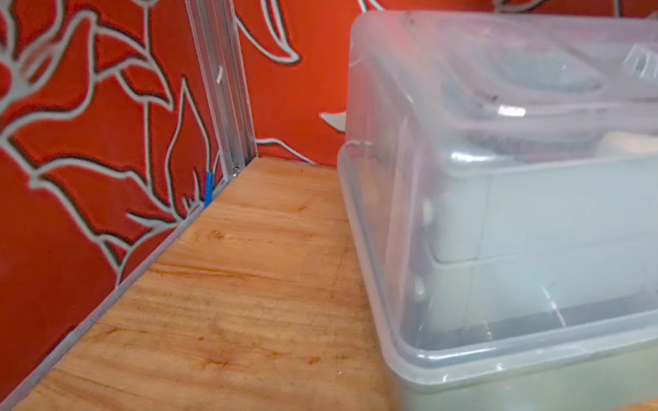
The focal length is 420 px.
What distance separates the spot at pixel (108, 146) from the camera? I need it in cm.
About 44.7 centimeters.
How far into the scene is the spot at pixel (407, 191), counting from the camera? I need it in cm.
About 16.8 centimeters.
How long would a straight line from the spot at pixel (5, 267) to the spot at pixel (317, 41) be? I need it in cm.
About 34.5 centimeters.
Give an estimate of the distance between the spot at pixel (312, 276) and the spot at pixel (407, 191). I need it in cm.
About 25.2 centimeters.
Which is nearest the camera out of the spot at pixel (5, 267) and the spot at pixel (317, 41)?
The spot at pixel (5, 267).
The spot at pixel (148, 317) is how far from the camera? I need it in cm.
About 38.1 centimeters.
